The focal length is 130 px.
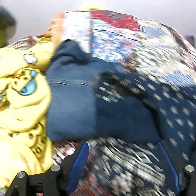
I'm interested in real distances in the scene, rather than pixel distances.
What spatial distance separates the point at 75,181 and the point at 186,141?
0.662ft

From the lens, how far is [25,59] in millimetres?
261

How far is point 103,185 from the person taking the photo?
0.160 meters

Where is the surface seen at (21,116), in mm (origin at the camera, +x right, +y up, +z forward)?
(-149, -29, 212)

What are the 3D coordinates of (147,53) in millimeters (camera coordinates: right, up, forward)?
(160, 156, 390)

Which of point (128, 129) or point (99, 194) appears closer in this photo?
point (99, 194)

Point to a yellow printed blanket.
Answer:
[10,105]

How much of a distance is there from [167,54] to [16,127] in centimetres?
48.0

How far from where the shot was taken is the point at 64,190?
57 millimetres

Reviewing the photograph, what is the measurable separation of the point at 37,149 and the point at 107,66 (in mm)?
303

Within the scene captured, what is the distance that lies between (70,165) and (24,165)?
0.545 feet

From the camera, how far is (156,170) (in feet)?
0.521

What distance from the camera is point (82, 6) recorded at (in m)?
0.988

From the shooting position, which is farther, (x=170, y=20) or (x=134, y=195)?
(x=170, y=20)

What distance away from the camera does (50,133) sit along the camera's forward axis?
0.769ft

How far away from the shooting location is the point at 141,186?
5.80 inches

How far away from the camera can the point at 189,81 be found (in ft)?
0.942

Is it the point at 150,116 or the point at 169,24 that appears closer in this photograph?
the point at 150,116
